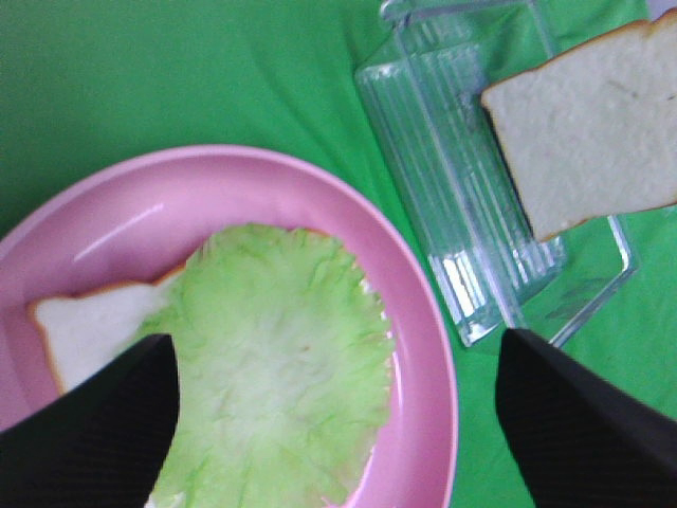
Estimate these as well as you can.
Query: Should you shift left or right to be lined up with the bread seen at (586, 121)? Use a full sentence.
Result: The bread seen at (586, 121) is positioned to the gripper's right.
Query: How far do I need to slide sideways to line up with the plate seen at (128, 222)? Use a full sentence.
Result: The left/right displacement of the plate relative to the tool tip is 7.6 cm to the left.
Query: The bread seen at (586, 121) - up or down from the gripper axis in the wrist image? Use a full sentence.
Result: In my own camera frame, to point at the bread seen at (586, 121) I have to go up.
Query: From the fingertips, how far forward (along the gripper axis) is the plate? Use a full sentence.
Result: The remaining forward travel before the fingers are even with the plate is 8.3 cm.
Query: What forward distance along the gripper's axis separates the fingertips from the bread seen at (586, 121)? Use a full sentence.
Result: To be level with the bread seen at (586, 121), the gripper must still advance 21.1 cm.
